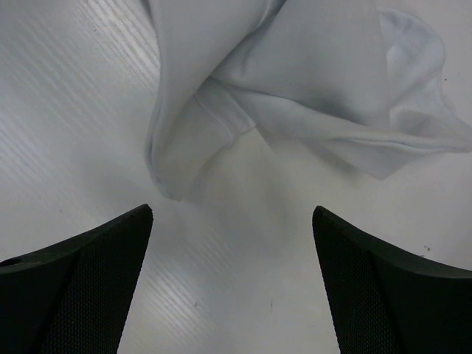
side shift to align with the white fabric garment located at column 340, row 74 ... Right by 5.9 cm
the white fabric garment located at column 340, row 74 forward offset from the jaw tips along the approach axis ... 6.2 cm
